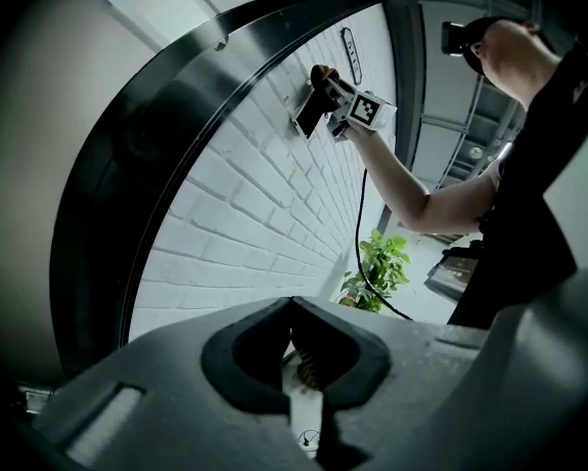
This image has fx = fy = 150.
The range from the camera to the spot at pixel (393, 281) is 121.1 centimeters.
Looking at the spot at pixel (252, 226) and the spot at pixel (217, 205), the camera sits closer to the spot at pixel (217, 205).
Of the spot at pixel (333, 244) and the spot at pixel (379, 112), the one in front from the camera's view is the spot at pixel (379, 112).
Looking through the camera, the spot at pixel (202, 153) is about 21.0 centimeters away.
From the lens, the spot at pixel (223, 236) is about 30.7 centimeters away.
